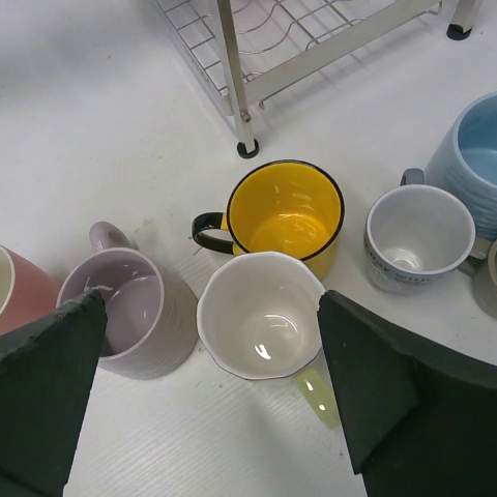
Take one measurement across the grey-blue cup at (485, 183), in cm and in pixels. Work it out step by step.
Physical span: about 10.8 cm
Opposite edges: (485, 96), (485, 237)
Apparent span = 237 - 96 = 141 px
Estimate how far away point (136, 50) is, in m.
0.534
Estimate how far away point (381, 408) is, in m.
0.096
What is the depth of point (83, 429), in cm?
35.9
